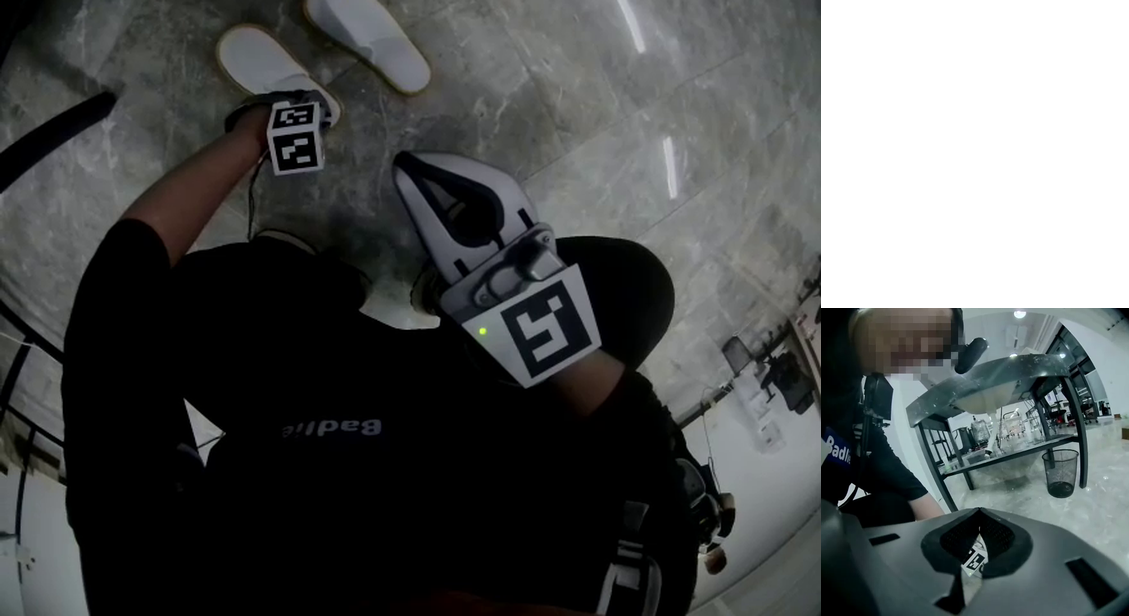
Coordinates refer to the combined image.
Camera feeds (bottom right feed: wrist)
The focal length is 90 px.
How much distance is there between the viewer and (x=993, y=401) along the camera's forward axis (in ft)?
1.798

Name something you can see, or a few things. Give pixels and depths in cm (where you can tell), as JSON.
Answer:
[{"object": "metal table", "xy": [993, 380], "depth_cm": 33.7}, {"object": "mesh bin", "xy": [1061, 471]}]

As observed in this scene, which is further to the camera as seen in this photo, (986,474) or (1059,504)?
(986,474)

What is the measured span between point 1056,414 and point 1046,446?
8.000ft

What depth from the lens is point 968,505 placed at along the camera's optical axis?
0.752 m

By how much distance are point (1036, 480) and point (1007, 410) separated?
19.106ft

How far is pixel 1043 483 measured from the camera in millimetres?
630

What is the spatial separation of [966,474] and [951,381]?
833 mm

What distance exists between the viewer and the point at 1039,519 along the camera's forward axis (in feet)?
1.218

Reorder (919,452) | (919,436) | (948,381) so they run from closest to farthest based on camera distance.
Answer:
(948,381)
(919,436)
(919,452)

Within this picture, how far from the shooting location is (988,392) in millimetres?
465

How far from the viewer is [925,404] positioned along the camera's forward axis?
1.439 feet

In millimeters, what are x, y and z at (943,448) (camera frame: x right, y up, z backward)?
(-970, 413, -2703)

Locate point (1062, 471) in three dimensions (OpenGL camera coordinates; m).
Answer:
(0.485, -0.052, -0.376)

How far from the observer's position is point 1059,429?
1.608 metres

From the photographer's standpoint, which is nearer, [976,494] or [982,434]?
[976,494]

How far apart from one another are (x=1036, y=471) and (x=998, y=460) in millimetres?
625

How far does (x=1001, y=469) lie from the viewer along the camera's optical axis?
93.1 cm
